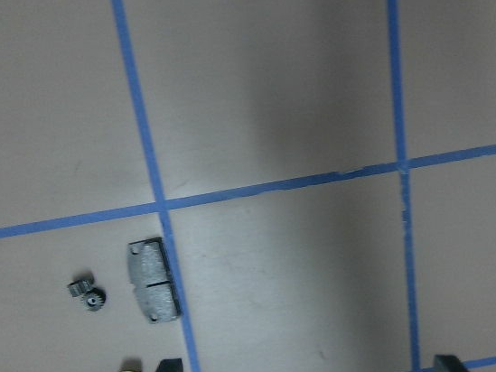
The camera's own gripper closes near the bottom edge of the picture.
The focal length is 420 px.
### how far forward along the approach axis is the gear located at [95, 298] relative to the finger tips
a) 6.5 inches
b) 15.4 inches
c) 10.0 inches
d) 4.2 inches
c

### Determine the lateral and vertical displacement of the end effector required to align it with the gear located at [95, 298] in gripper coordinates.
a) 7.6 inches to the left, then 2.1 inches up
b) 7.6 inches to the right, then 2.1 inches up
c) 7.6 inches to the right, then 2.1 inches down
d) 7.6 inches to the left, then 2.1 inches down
d

